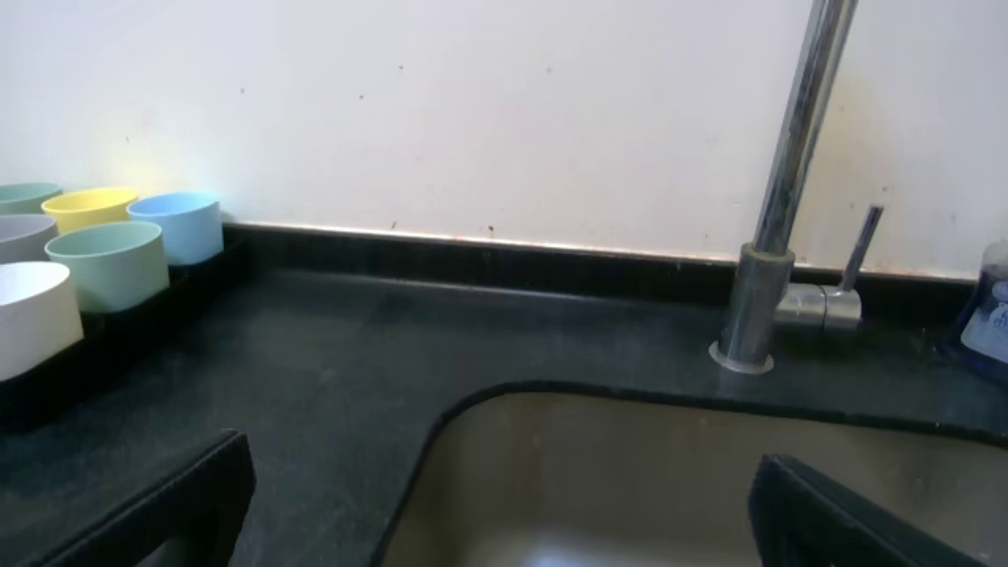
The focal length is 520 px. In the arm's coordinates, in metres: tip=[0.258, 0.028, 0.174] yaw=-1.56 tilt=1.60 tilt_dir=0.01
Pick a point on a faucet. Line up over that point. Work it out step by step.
Faucet: at (772, 301)
Spot straight below the gripper: below the image
Gap right in the image ~ 0.185 m
Gap up in the image ~ 0.249 m
Image right, in the arm's axes = (cos(yaw), sin(yaw)) = (cos(-1.56), sin(-1.56)) = (0.011, -1.000)
Image up, in the arm's axes = (-sin(yaw), cos(yaw)) = (1.000, 0.011)
Move = gap right * image right + gap up * image up = 0.185 * (0.011, -1.000) + 0.249 * (1.000, 0.011) = (0.251, -0.182) m
Target = tip + move = (0.258, 0.028) + (0.251, -0.182) = (0.509, -0.154) m
Length of the move = sqrt(0.251**2 + (-0.182)**2) = 0.310 m
Lined up to begin with (within 0.02 m)? 0.310 >= 0.02, so no
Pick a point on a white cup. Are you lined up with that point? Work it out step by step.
White cup: at (40, 317)
Spot straight below the gripper: below the image
Gap right in the image ~ -0.297 m
Gap up in the image ~ 0.204 m
Image right, in the arm's axes = (cos(yaw), sin(yaw)) = (cos(-1.56), sin(-1.56)) = (0.011, -1.000)
Image up, in the arm's axes = (-sin(yaw), cos(yaw)) = (1.000, 0.011)
Move = gap right * image right + gap up * image up = -0.297 * (0.011, -1.000) + 0.204 * (1.000, 0.011) = (0.201, 0.299) m
Target = tip + move = (0.258, 0.028) + (0.201, 0.299) = (0.459, 0.327) m
Length of the move = sqrt(0.201**2 + 0.299**2) = 0.360 m
Lined up (within 0.02 m)? 0.360 >= 0.02, so no
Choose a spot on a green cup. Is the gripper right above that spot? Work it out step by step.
Green cup: at (131, 251)
Spot straight below the gripper: below the image
Gap right in the image ~ -0.284 m
Gap up in the image ~ 0.280 m
Image right, in the arm's axes = (cos(yaw), sin(yaw)) = (cos(-1.56), sin(-1.56)) = (0.011, -1.000)
Image up, in the arm's axes = (-sin(yaw), cos(yaw)) = (1.000, 0.011)
Move = gap right * image right + gap up * image up = -0.284 * (0.011, -1.000) + 0.280 * (1.000, 0.011) = (0.277, 0.287) m
Target = tip + move = (0.258, 0.028) + (0.277, 0.287) = (0.535, 0.315) m
Length of the move = sqrt(0.277**2 + 0.287**2) = 0.399 m
Lined up (within 0.02 m)? 0.399 >= 0.02, so no
